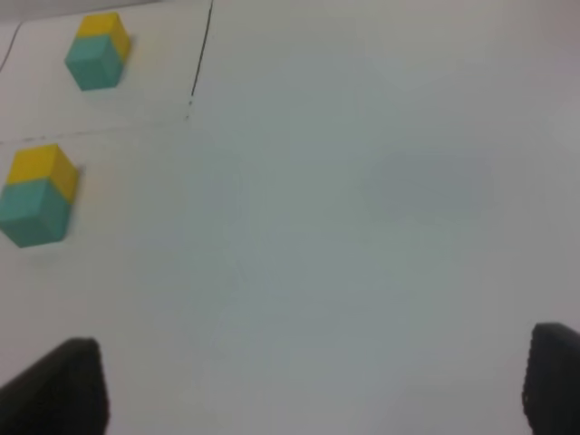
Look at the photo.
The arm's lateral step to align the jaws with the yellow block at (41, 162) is 20.8cm left.
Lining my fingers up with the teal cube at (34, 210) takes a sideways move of 19.9cm left.
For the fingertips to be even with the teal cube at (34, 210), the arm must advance 32.3cm.
